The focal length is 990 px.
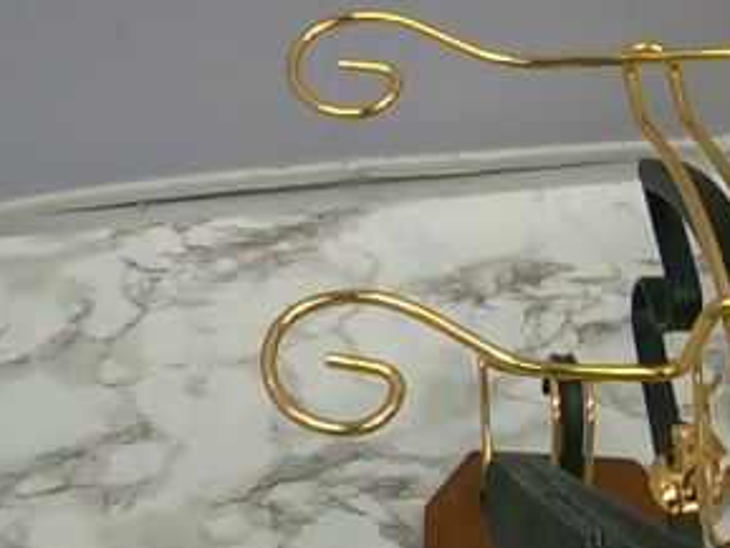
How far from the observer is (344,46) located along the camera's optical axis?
644mm

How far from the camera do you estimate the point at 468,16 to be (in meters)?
0.643

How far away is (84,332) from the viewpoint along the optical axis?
61.2cm

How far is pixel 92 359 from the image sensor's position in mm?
597

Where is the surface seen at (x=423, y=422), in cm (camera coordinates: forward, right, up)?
(57.5, 3.3, -8.6)

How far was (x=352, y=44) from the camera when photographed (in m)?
0.643

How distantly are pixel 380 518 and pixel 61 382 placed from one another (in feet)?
0.692

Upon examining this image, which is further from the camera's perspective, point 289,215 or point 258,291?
point 289,215

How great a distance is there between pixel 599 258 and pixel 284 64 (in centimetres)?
23.8

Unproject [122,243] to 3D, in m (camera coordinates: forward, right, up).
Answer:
(0.662, -0.164, 0.021)

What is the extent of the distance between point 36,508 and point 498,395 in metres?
0.275

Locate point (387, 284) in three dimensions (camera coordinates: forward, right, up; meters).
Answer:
(0.642, 0.013, -0.007)

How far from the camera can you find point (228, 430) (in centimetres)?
56.8

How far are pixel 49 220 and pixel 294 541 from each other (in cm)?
29.7

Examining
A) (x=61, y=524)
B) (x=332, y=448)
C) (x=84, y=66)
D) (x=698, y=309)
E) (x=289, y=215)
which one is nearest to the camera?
(x=698, y=309)

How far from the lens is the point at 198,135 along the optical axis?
2.226 ft

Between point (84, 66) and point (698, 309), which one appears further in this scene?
point (84, 66)

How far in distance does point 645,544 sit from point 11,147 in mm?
629

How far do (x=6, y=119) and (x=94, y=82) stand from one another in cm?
6.8

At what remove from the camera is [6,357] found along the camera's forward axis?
23.50 inches

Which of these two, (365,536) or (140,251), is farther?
(140,251)

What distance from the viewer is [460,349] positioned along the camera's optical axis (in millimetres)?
610

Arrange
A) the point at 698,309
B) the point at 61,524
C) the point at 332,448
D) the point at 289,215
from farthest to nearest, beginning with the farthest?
the point at 289,215, the point at 332,448, the point at 61,524, the point at 698,309
